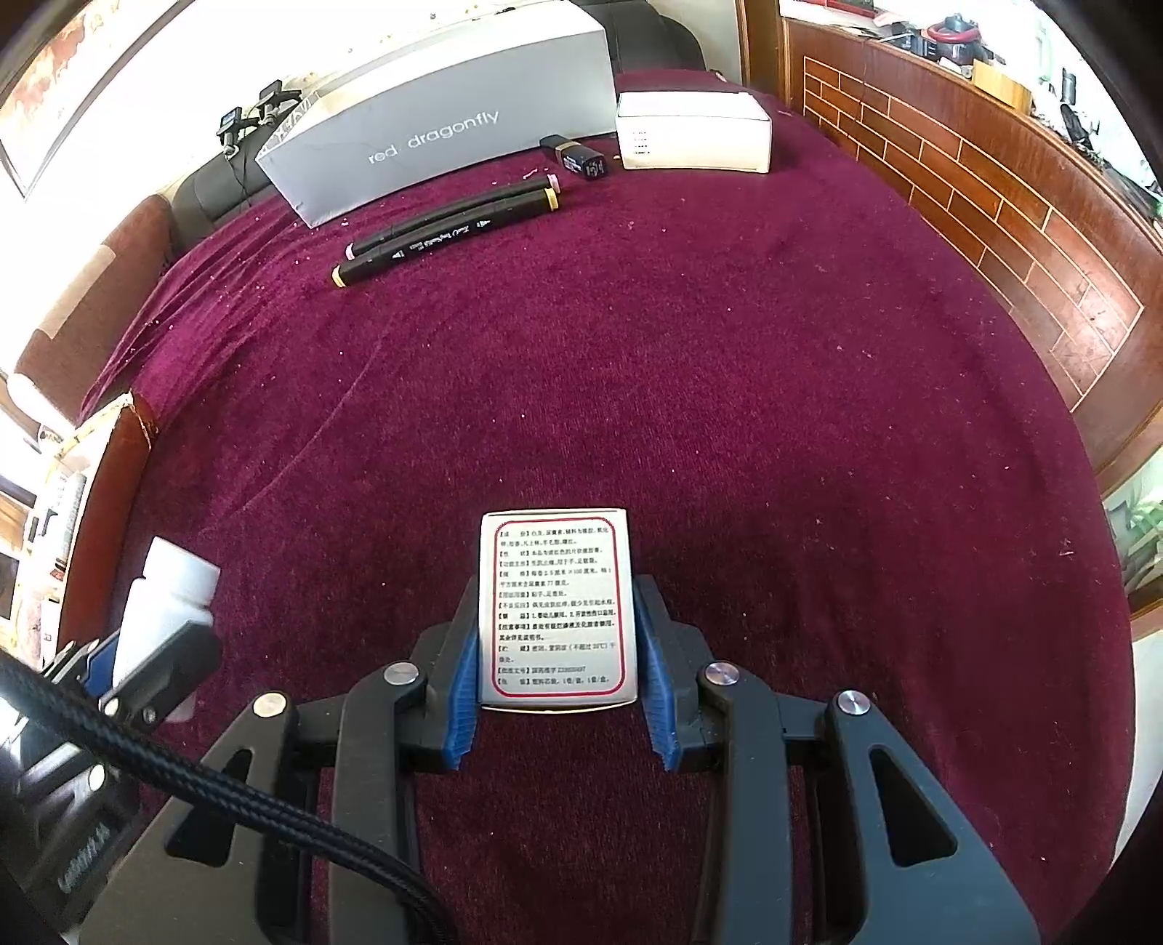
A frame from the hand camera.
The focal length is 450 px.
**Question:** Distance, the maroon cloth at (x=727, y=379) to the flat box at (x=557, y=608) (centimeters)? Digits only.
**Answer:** 10.6

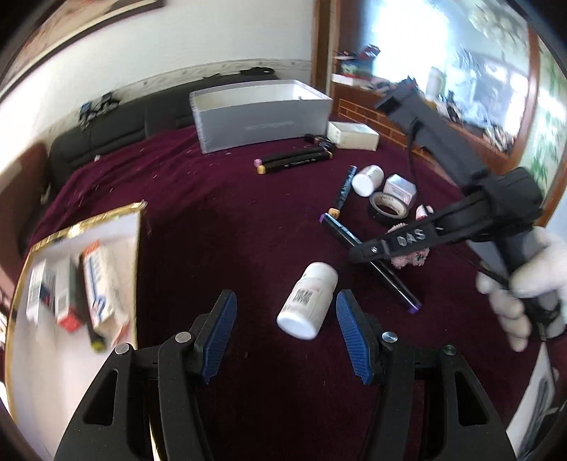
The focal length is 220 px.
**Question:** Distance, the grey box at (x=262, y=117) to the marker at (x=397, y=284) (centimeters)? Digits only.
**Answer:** 36.8

